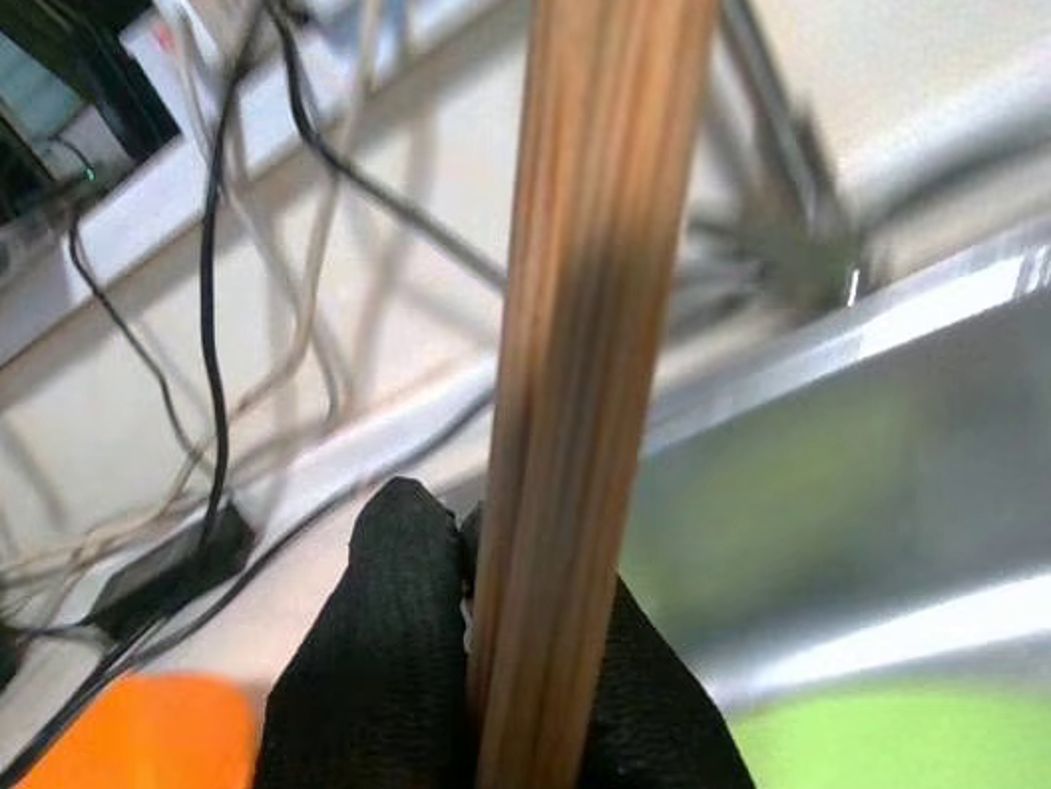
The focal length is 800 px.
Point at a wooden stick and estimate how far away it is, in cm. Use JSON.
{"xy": [620, 58], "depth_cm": 4.9}
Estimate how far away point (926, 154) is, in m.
0.391
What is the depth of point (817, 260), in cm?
33.7
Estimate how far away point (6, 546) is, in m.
0.669
